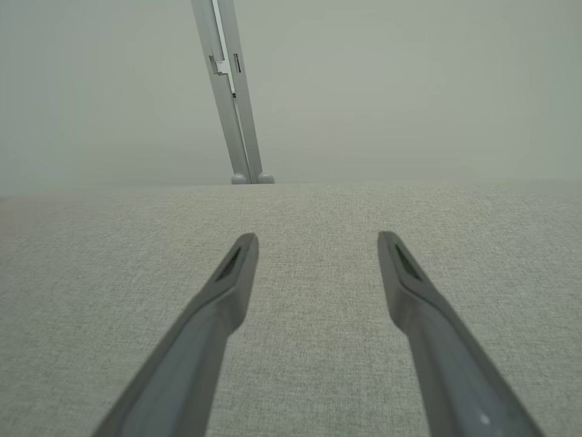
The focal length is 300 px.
The spot at 2,32 is at a depth of 0.626m.
The spot at 54,307 is at a depth of 0.239m.
The spot at 50,353 is at a depth of 0.204m.
The spot at 368,118 is at a depth of 0.630m.
The spot at 265,337 is at a depth of 0.194m.
The spot at 501,189 is at a depth of 0.327m.
